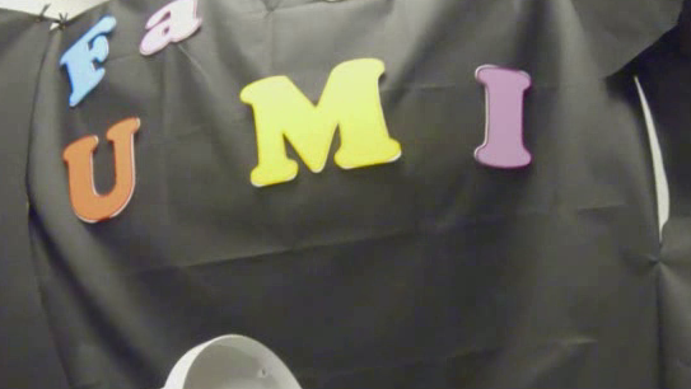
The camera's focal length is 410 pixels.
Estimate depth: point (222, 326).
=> That's 1.054 m.
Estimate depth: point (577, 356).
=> That's 0.891 m.
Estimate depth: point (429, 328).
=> That's 1.001 m.
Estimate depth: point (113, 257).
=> That's 1.116 m.
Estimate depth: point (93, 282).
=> That's 1.118 m.
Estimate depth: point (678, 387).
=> That's 0.585 m.
